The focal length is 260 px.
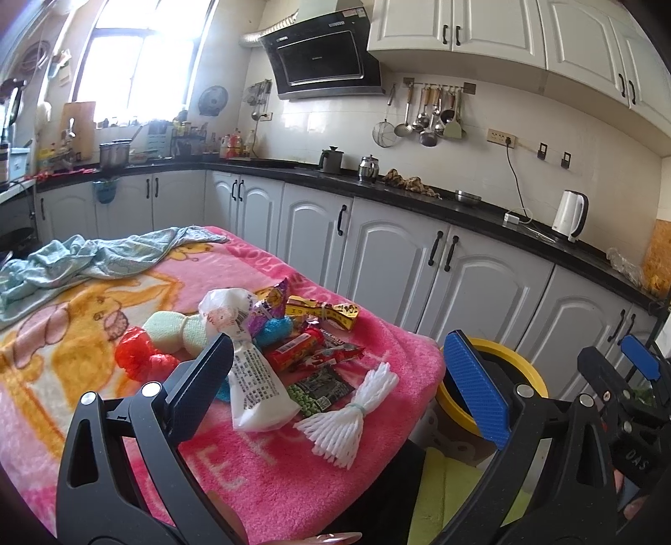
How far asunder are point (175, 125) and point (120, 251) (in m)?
1.84

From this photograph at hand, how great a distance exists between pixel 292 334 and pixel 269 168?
3.646 feet

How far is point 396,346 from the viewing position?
0.38m

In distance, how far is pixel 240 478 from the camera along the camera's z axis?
0.16 metres

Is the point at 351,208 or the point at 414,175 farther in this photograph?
the point at 414,175

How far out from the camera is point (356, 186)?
96.3cm

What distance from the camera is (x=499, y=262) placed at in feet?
2.37

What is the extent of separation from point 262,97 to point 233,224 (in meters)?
1.29

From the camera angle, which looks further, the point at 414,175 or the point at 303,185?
the point at 414,175

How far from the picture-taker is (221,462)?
6.79 inches

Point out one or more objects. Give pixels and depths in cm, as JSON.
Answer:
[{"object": "fluffy pink cartoon-print blanket", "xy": [260, 469], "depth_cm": 17.7}]

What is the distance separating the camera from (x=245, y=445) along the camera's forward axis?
0.652 ft

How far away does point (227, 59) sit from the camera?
170.4 centimetres

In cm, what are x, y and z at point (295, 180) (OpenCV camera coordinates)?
(-18.7, -40.1, 114.0)

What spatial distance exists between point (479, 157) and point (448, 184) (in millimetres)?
237

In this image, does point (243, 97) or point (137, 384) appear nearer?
point (137, 384)

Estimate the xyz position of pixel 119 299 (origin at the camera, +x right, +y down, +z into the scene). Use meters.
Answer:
(-0.394, 0.059, 0.345)

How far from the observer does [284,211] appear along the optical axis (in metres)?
1.24
